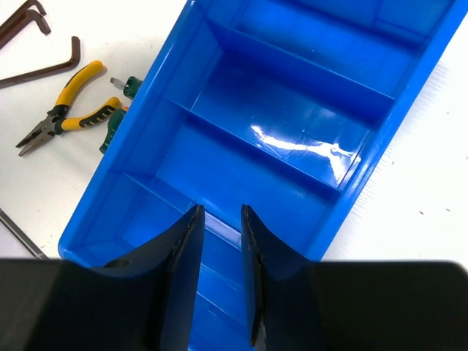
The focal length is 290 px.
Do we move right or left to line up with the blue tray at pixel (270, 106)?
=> right
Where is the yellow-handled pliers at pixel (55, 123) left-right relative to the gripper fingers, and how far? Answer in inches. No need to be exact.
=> 9 in to the left
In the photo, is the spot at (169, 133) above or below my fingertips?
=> above
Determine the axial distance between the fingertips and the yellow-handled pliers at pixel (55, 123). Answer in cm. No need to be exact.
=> approximately 20 cm
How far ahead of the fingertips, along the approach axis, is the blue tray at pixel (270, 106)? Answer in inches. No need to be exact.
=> approximately 7 in
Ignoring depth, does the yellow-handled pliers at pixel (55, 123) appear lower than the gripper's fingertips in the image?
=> no
